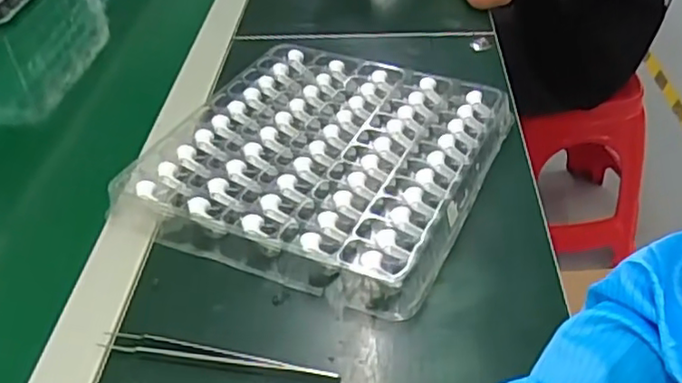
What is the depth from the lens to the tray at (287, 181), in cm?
54.7
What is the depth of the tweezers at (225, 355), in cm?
40.4
